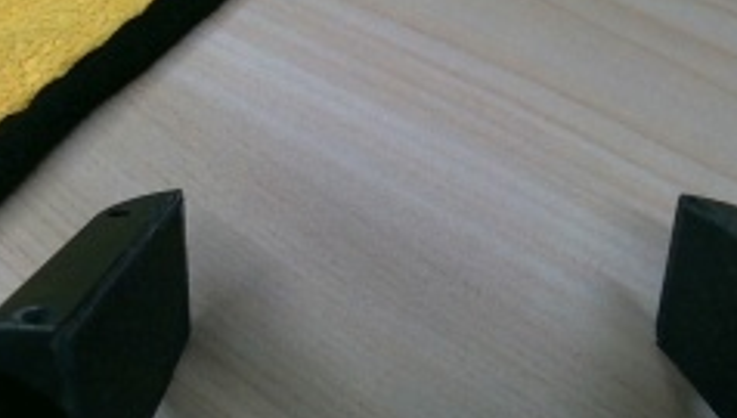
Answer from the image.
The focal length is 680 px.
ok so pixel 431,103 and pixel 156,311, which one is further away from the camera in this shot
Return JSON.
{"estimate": "pixel 431,103"}
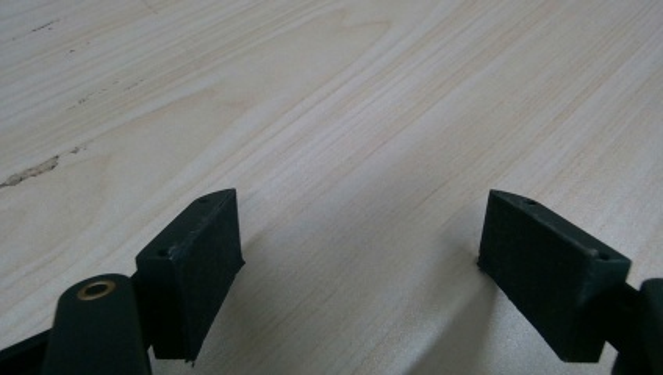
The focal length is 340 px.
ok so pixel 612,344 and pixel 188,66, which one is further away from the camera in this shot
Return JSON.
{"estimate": "pixel 188,66"}
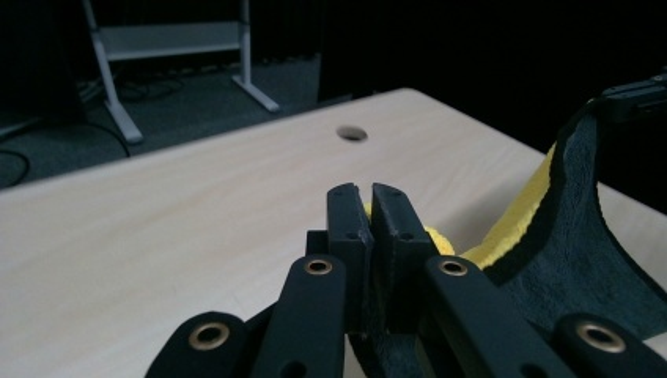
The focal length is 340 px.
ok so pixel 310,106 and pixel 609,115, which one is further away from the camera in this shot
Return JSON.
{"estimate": "pixel 310,106"}
